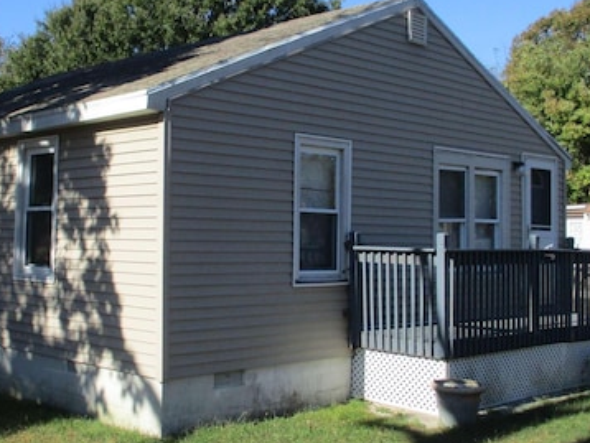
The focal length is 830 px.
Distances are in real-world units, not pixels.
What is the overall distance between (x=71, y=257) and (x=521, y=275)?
493 cm

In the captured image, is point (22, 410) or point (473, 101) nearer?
point (22, 410)

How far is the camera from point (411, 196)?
10010mm

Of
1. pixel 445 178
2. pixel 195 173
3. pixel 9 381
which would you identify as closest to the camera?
pixel 195 173

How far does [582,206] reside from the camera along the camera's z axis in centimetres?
3098

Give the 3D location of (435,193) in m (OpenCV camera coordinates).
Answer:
(1.73, -0.35, 10.39)

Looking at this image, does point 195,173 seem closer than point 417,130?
Yes

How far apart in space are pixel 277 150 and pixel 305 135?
0.44m

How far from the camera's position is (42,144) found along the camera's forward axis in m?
8.81

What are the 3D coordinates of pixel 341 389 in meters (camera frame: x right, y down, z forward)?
(0.50, 1.80, 9.06)

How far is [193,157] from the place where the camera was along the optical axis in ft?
25.0

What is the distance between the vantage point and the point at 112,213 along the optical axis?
794 cm

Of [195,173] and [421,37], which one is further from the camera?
[421,37]

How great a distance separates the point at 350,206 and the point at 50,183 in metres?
3.28

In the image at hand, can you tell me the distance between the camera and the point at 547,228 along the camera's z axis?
1249 cm

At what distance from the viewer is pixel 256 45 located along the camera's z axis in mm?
9025

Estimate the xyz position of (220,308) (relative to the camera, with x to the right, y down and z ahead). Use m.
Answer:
(-0.71, 0.82, 7.86)

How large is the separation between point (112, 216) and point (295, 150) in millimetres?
2011

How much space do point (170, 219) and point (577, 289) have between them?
18.0ft

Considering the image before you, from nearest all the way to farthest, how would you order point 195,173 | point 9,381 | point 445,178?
point 195,173 → point 9,381 → point 445,178

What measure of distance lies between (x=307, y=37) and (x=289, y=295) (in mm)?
2706

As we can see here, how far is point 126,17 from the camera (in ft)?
98.7

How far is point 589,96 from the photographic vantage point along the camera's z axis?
36.3 metres
